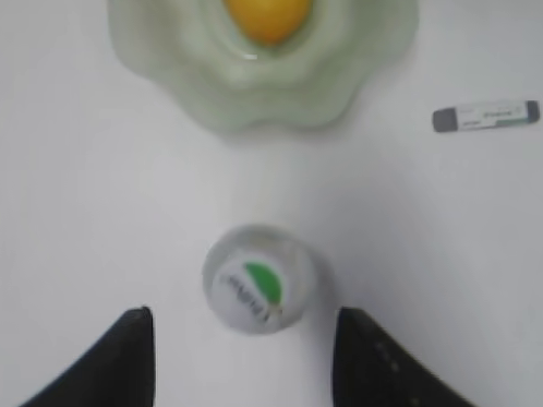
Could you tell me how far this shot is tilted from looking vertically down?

5°

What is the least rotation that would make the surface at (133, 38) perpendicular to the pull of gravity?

29°

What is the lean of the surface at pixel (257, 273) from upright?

64°

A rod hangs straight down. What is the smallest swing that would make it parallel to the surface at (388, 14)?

43°

